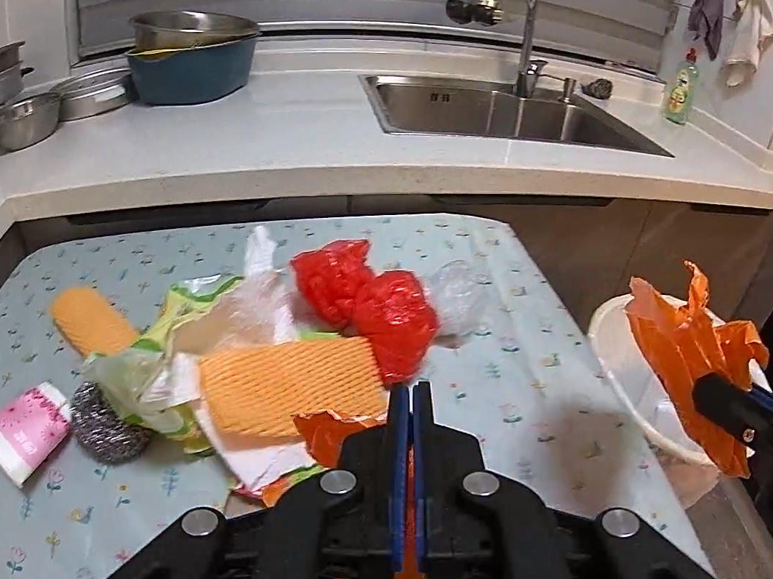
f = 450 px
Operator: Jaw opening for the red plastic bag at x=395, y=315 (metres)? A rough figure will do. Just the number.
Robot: 0.05
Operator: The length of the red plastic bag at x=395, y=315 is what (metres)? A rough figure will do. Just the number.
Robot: 0.08
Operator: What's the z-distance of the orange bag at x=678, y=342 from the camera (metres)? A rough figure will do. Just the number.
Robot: 0.18
